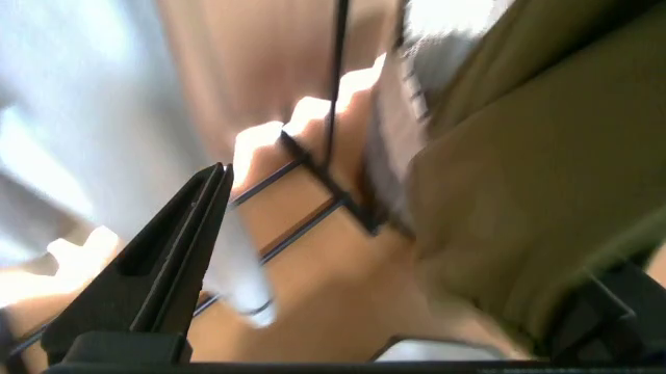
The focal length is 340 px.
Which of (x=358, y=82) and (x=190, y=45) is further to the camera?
(x=358, y=82)

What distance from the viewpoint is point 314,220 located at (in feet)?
2.868

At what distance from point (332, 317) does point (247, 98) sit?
523 millimetres

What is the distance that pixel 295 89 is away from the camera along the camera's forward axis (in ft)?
2.708

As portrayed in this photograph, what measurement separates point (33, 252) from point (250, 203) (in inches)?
17.60

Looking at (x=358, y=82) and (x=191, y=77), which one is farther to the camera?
(x=358, y=82)

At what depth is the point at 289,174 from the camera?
0.937m

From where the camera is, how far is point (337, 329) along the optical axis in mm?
747

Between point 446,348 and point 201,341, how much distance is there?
492 mm

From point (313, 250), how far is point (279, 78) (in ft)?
1.346

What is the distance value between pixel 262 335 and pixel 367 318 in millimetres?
233

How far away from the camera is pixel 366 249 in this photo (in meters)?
0.841

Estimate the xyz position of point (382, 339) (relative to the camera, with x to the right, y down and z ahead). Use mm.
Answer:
(124, 340, 748)

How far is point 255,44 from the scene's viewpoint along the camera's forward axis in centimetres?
66.0

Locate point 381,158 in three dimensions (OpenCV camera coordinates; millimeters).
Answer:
(108, -53, 674)

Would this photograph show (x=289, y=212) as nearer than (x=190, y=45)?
No

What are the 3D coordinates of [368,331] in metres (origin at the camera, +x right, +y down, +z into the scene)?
(0.094, 0.326, 0.754)

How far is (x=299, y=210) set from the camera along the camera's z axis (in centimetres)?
89.7

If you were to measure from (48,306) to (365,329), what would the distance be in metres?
0.686

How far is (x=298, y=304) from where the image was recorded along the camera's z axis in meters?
0.764

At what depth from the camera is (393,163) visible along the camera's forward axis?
0.615m
